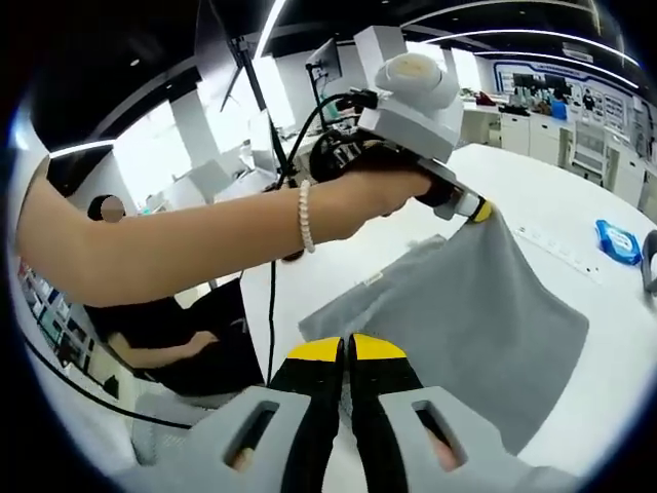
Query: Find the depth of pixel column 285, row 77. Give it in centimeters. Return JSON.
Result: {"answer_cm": 360.0}
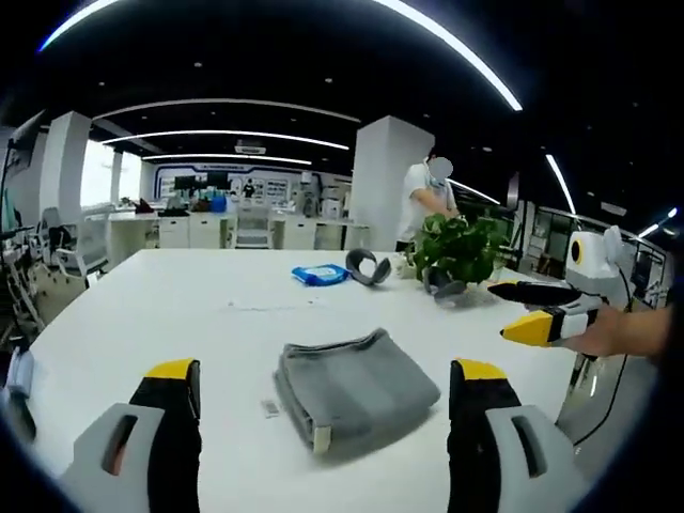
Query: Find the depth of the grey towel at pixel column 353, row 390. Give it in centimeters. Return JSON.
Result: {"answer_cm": 24.7}
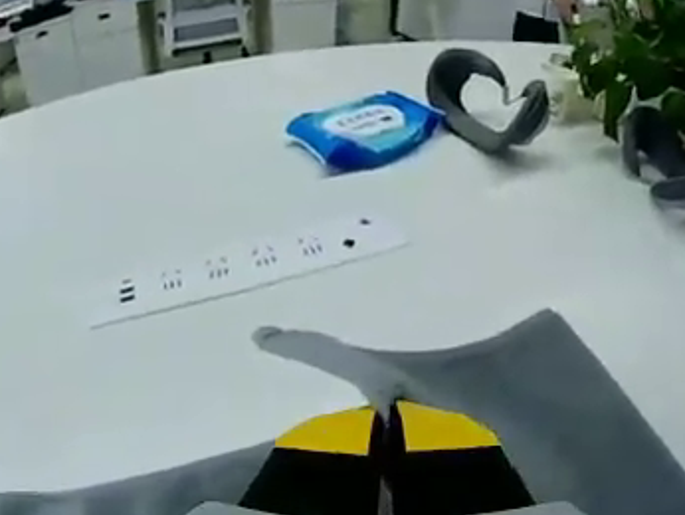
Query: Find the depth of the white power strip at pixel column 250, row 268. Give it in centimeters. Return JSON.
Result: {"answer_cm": 34.9}
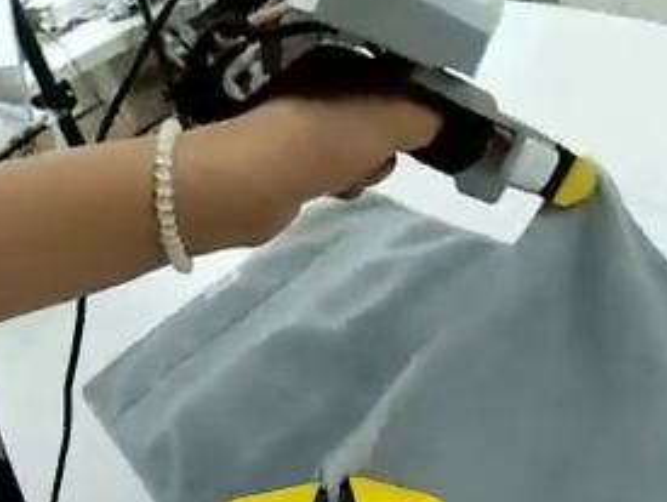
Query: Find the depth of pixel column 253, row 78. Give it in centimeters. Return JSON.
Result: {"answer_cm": 18.2}
